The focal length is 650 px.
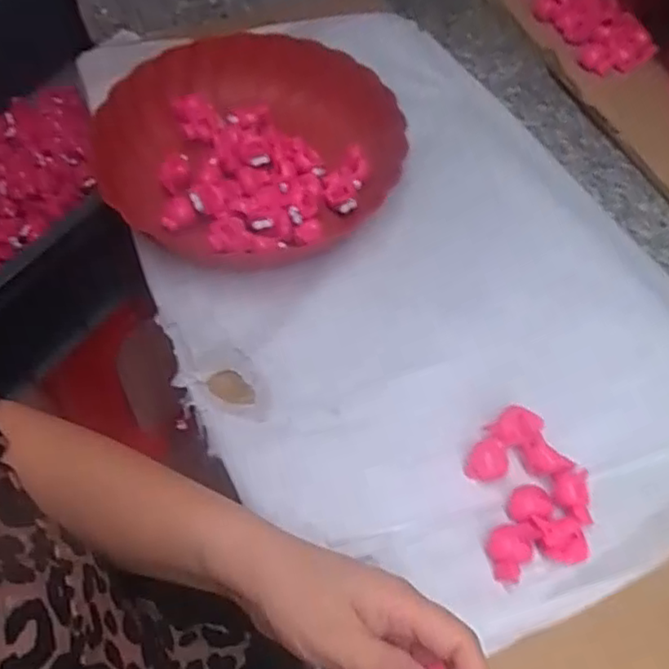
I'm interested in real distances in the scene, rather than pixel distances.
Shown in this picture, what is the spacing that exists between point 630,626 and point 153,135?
536 mm

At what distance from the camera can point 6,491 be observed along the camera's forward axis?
0.973 feet

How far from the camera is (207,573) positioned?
1.136 feet

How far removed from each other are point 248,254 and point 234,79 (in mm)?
188

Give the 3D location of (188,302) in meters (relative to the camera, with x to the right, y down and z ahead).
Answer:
(-0.112, -0.025, 0.501)

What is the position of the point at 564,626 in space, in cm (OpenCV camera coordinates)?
(13.2, 16.7, 37.3)

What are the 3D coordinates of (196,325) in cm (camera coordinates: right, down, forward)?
(-10.4, -0.6, 48.9)

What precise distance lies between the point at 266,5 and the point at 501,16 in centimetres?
26.9

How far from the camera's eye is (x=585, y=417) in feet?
1.420

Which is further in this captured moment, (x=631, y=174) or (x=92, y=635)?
(x=631, y=174)

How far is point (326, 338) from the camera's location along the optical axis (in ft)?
1.515

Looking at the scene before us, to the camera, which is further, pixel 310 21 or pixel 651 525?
pixel 310 21

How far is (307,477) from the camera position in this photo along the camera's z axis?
1.367ft

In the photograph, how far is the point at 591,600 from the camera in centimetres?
38.1

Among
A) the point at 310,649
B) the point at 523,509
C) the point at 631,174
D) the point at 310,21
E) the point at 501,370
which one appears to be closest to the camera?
the point at 310,649

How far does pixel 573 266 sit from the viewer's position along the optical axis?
0.491 meters

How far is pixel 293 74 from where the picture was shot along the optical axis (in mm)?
592

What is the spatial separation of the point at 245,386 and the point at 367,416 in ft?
0.287

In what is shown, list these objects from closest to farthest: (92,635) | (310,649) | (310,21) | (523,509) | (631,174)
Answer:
(92,635) < (310,649) < (523,509) < (631,174) < (310,21)

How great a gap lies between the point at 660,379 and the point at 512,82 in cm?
34.2

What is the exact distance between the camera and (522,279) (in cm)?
47.8

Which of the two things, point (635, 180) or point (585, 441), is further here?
point (635, 180)
